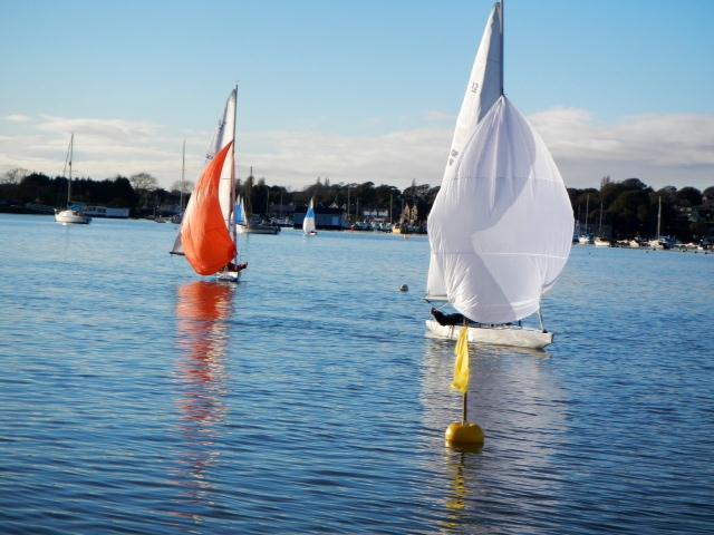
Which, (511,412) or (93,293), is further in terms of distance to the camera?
(93,293)

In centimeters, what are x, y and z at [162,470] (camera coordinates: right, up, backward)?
(-307, -321, -1688)

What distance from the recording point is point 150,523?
14.3m

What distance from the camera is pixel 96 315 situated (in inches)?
1556

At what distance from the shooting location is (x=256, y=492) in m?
16.0

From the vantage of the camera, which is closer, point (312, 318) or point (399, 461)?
point (399, 461)

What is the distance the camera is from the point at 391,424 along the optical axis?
21.7 metres

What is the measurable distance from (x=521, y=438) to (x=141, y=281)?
141 ft

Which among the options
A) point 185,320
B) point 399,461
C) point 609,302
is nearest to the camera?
point 399,461

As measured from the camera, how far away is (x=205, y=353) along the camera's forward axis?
1222 inches

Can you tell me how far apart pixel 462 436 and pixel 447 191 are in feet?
37.7

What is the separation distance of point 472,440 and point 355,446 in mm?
2169

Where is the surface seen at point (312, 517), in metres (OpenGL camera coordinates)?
(-0.62, -3.51, -15.00)

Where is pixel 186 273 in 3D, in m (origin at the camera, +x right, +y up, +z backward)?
(-11.07, -0.40, -69.62)

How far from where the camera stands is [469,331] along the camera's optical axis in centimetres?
3497

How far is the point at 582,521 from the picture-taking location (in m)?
15.6

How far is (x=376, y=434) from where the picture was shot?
20625 mm

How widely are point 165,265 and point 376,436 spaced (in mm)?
60184

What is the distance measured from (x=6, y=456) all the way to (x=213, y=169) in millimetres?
39423

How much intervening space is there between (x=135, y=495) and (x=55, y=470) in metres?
1.70

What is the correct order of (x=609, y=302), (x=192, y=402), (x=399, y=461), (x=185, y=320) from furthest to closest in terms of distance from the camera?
(x=609, y=302), (x=185, y=320), (x=192, y=402), (x=399, y=461)

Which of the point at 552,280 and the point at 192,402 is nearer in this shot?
the point at 192,402

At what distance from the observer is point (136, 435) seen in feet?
62.6
